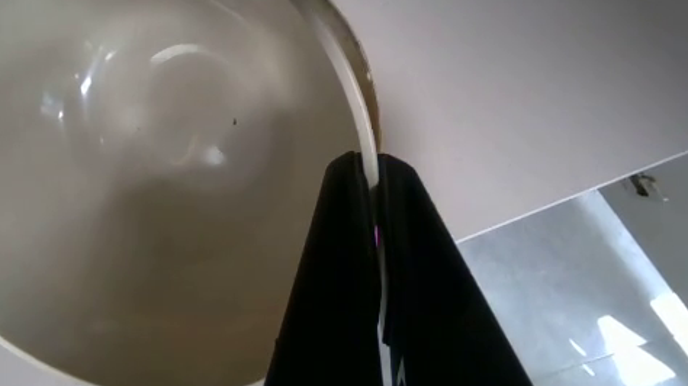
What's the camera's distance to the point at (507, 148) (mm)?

about 197mm

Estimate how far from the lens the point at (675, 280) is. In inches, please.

about 16.8in

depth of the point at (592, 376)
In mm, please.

about 583mm

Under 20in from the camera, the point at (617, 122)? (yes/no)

yes

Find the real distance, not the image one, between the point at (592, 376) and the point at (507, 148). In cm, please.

about 51.0cm

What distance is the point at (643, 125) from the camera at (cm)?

about 17.9cm

